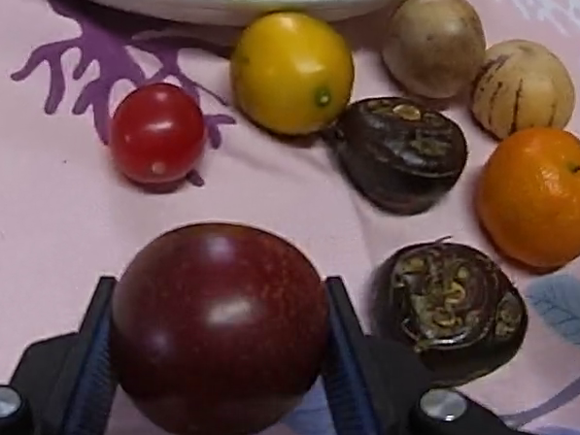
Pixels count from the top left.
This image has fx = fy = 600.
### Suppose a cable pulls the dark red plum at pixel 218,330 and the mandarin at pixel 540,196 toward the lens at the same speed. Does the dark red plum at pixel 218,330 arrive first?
yes

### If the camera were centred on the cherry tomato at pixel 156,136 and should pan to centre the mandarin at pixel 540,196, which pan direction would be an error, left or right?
left

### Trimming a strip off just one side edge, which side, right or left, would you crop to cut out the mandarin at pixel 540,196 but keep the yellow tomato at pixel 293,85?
right

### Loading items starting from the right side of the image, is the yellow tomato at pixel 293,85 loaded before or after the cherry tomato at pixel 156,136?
before

